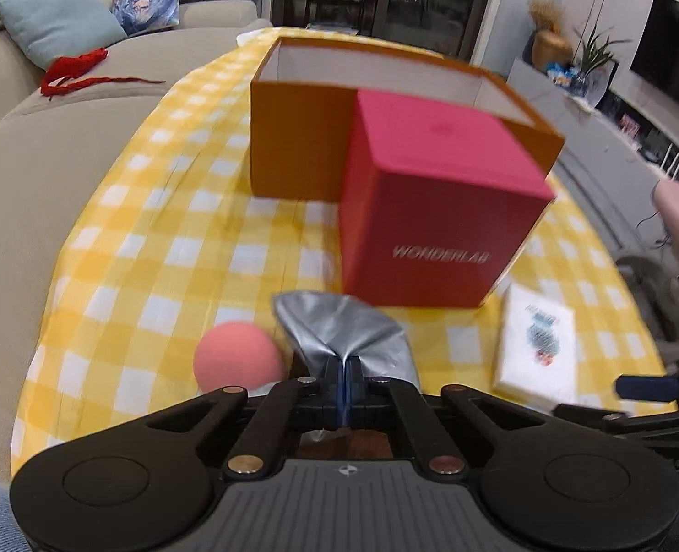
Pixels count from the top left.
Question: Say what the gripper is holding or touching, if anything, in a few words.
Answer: a shiny silver cloth-like material

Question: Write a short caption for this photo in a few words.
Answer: Boxes on a yellow checkered tablecloth

Question: What's the distance to the open orange cardboard box at column 300, row 152 from the camera position? A rough figure will do.
Answer: 27 centimeters

Question: Find the distance between the pink foam ball at column 238, row 356 and the camera. A rough figure will do.
Answer: 16 centimeters

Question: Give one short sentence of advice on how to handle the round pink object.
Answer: Grip it gently around its sides so it doesn't roll away.

